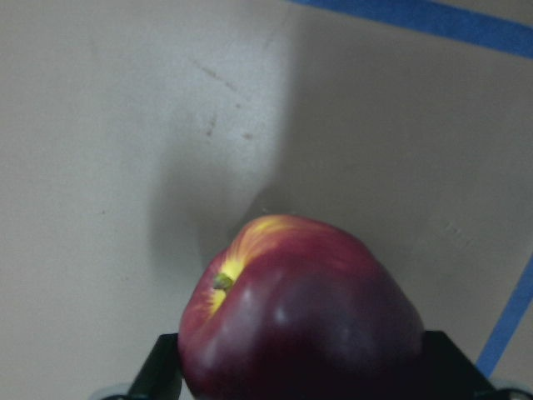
[request] sideways and vertical correction to aim the gripper at the red apple located at (x=295, y=314)?
[reply] 0.2 inches left and 1.1 inches up.
